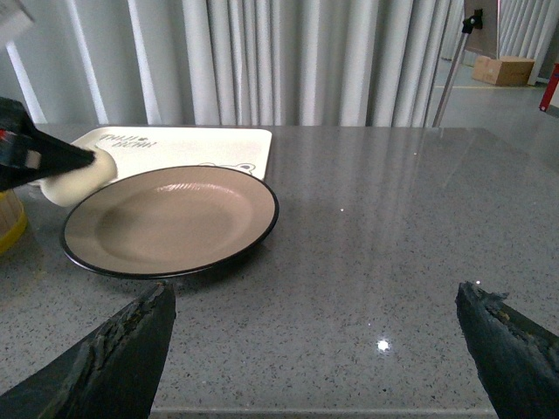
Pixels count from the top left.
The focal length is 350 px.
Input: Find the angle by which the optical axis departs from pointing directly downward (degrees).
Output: 60 degrees.
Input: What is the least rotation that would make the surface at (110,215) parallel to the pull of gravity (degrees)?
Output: 53 degrees.
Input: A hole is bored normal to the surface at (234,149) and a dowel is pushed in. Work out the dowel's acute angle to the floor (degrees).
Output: 88 degrees.
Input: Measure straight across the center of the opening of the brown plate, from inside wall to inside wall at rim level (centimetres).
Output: 20.4 cm.
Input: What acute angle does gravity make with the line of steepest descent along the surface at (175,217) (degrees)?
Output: 84 degrees.
